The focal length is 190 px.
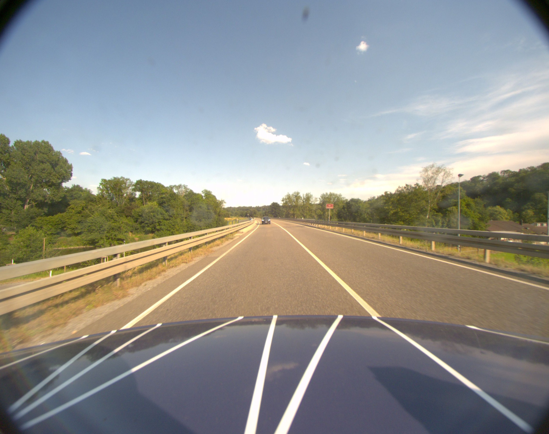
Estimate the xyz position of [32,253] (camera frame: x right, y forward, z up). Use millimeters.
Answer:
(-32705, 25971, -4613)

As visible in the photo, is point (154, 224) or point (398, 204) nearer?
point (398, 204)

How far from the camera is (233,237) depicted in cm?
1396

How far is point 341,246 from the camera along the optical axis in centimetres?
970

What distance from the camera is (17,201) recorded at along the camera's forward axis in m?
62.7

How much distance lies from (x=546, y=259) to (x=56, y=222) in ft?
311

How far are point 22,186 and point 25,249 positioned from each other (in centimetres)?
6480

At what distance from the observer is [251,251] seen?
9.38m

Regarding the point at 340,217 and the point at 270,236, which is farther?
the point at 340,217

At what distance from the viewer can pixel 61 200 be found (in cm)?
6985

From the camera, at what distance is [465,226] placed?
138 ft

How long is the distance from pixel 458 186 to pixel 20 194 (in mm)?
128554

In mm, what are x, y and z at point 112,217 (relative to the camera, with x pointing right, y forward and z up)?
(-61633, 72778, 646)

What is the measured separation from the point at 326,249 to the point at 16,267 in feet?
120

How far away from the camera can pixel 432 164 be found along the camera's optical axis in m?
44.5

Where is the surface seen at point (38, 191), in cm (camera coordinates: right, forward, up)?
(-8035, 6528, 944)

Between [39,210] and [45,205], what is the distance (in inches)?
95.2

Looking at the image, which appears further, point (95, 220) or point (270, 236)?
point (95, 220)

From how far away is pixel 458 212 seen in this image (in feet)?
142

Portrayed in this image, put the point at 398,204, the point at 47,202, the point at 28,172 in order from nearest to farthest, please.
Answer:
the point at 398,204 → the point at 28,172 → the point at 47,202

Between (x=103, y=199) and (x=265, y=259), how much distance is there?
99.5 meters

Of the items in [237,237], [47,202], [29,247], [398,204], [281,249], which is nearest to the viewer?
[281,249]

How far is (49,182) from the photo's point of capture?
220 feet
